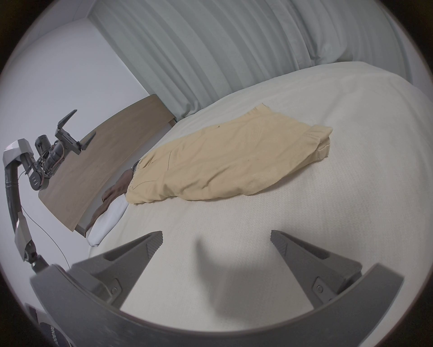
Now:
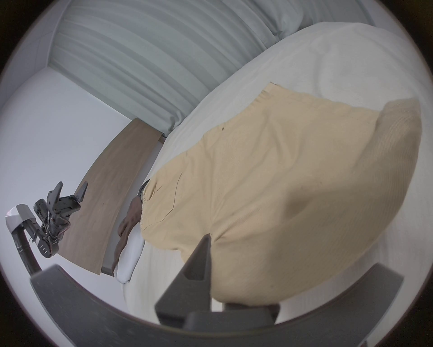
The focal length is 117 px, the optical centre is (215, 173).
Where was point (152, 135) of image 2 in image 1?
[164, 115]
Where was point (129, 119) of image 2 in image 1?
[147, 93]
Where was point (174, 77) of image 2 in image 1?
[202, 68]
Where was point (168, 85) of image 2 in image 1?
[195, 73]
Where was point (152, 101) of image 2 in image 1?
[175, 83]
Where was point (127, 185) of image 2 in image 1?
[125, 155]
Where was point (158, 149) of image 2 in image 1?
[166, 131]
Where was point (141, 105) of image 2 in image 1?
[163, 84]
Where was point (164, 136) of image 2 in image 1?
[175, 120]
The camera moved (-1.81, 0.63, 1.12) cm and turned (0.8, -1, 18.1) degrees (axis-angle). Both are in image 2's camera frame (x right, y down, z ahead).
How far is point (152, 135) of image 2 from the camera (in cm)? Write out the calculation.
Same point in image 1: (164, 115)
Lens distortion: too large to triangulate
Depth by eye: about 121.9 cm
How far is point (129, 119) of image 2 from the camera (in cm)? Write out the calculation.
Same point in image 1: (147, 93)
Lens distortion: too large to triangulate
Depth by eye: about 111.6 cm
